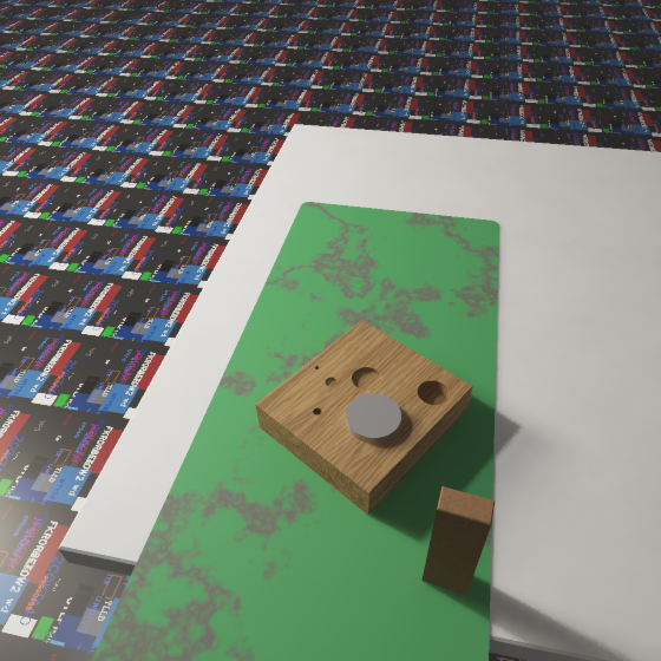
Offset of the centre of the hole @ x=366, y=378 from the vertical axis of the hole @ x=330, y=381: 3 cm
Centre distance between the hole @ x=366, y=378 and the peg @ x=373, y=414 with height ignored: 5 cm
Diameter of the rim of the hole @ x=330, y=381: 1 cm
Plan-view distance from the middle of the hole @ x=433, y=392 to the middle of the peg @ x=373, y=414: 6 cm
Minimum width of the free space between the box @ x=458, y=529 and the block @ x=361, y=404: 6 cm
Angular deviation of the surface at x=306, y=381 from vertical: 90°
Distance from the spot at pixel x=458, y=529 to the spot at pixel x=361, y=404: 16 cm
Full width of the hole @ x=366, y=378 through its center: 3 cm
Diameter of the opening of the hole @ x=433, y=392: 3 cm
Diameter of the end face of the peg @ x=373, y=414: 5 cm
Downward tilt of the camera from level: 44°
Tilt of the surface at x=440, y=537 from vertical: 0°
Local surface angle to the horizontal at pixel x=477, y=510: 0°
